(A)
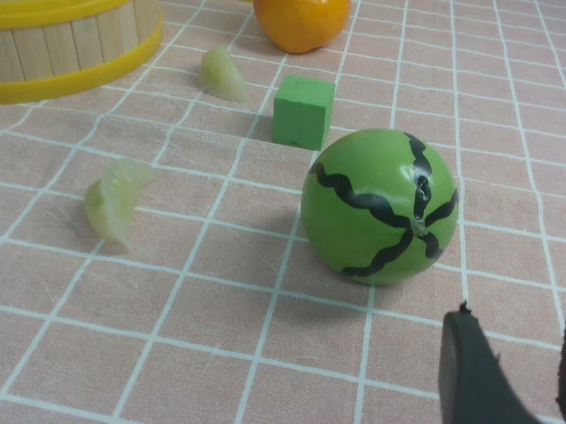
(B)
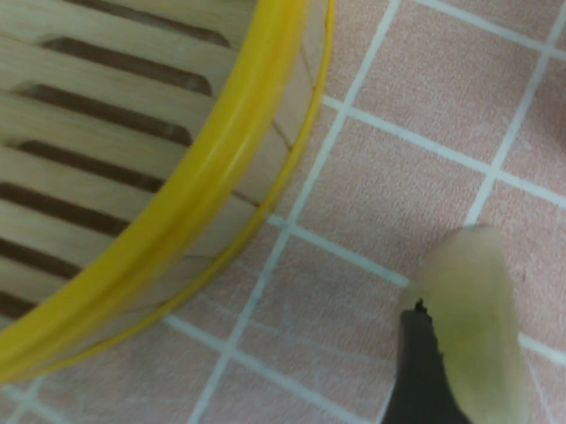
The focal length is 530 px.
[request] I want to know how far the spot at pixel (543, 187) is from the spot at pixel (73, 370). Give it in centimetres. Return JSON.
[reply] {"result_cm": 16.3}
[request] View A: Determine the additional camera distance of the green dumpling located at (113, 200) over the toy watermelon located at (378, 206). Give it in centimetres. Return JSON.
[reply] {"result_cm": 5.6}
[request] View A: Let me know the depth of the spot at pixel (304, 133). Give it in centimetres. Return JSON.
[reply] {"result_cm": 35.5}
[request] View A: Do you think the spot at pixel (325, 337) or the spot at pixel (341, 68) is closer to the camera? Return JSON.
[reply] {"result": "spot at pixel (325, 337)"}
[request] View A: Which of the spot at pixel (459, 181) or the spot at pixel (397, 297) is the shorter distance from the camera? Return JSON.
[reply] {"result": "spot at pixel (397, 297)"}
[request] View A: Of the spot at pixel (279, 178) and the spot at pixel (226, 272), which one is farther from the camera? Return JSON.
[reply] {"result": "spot at pixel (279, 178)"}
